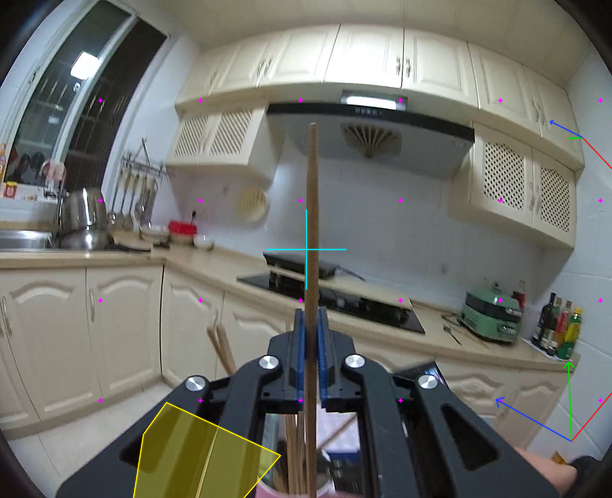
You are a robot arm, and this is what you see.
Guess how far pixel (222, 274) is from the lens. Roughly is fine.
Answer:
around 0.99 metres
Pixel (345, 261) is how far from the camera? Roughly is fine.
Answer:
around 1.32 metres
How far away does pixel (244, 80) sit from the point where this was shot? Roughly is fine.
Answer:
around 1.04 metres
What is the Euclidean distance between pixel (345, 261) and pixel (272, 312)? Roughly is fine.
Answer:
around 0.63 metres
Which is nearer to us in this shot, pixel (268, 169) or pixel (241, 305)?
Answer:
pixel (241, 305)
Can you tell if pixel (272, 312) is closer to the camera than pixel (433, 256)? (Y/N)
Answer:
Y
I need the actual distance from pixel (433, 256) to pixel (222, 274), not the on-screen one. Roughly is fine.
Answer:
around 1.08 metres
